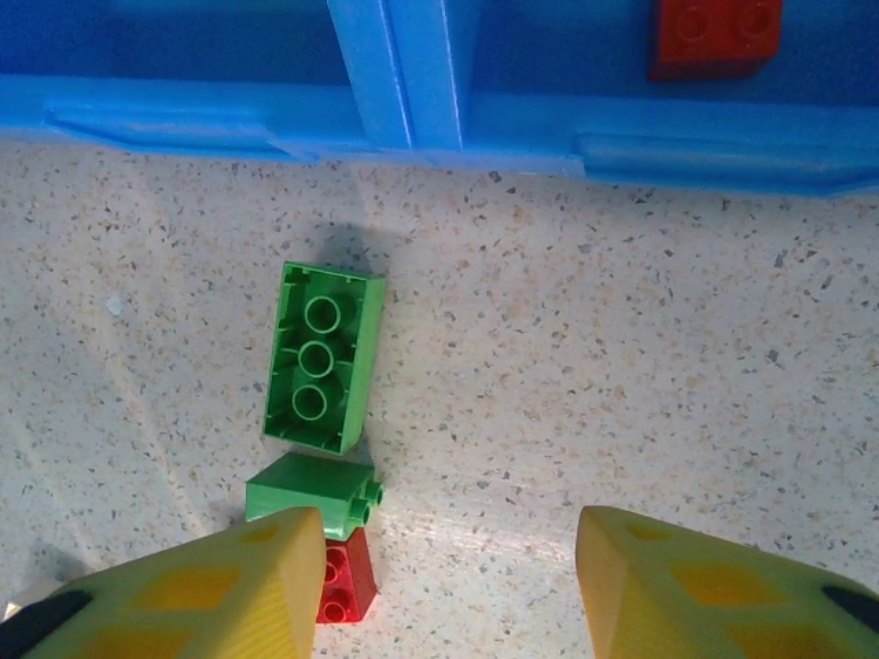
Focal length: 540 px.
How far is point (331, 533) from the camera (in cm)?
18.4
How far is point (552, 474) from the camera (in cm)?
19.8
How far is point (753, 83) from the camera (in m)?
0.166
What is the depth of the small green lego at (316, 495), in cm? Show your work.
Actual size ≈ 4.6 cm
Opposite edges: (246, 485), (375, 505)
Apparent size = √((375 - 246)² + (505 - 485)²) = 131 px
Depth = focal length · actual size / apparent size = 540 · 4.6 / 131 = 19.0 cm
